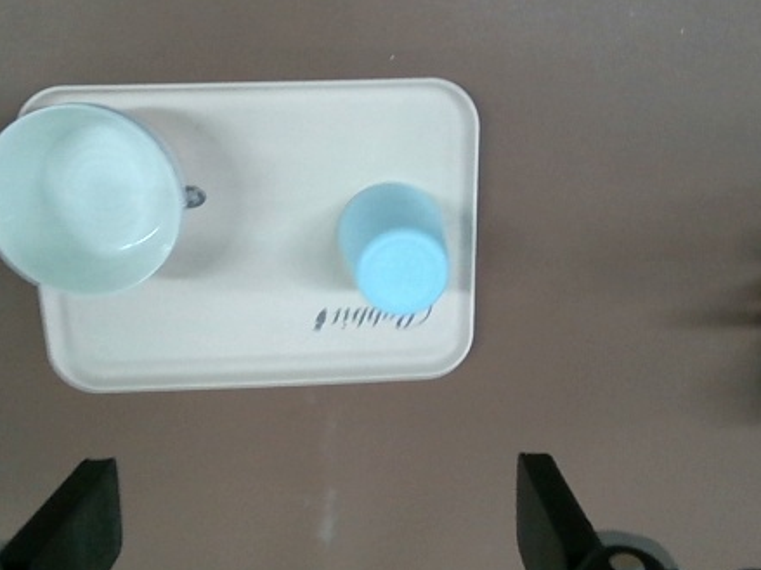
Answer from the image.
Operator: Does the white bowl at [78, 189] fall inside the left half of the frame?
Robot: yes
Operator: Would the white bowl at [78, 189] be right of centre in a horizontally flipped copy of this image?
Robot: yes
